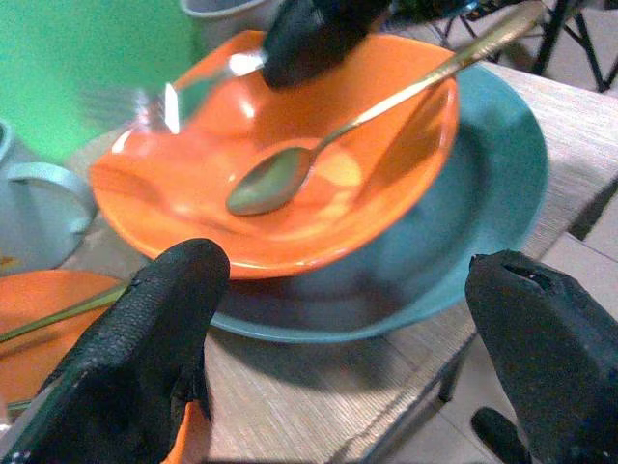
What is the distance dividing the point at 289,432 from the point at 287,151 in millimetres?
151

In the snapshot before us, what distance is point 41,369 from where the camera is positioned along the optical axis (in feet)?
0.706

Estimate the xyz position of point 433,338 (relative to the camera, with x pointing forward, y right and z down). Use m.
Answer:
(0.183, 0.056, 0.049)

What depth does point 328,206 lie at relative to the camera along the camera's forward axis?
22.7cm

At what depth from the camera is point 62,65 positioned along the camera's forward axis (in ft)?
0.998

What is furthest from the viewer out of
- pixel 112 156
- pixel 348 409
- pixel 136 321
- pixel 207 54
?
pixel 207 54

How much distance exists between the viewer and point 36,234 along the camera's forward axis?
232 millimetres

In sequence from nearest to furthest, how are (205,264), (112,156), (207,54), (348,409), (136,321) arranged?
(136,321) → (205,264) → (348,409) → (112,156) → (207,54)

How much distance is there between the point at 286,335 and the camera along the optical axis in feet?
0.539

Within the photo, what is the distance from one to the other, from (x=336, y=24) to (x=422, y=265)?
0.118 meters

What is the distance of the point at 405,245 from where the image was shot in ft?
0.679

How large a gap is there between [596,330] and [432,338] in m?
0.124

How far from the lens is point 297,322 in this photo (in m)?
0.179

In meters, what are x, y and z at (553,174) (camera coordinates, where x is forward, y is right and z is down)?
(0.220, 0.136, -0.033)

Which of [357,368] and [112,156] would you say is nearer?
[357,368]

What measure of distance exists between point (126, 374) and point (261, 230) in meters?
0.170

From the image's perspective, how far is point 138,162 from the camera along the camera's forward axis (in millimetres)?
229

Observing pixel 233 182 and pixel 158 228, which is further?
pixel 233 182

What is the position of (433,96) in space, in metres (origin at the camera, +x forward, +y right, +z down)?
(0.193, 0.059, -0.067)

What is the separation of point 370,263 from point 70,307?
0.177 meters

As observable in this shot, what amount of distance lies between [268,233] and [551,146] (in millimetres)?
175

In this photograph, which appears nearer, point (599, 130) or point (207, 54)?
point (599, 130)

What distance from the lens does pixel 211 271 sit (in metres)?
0.092
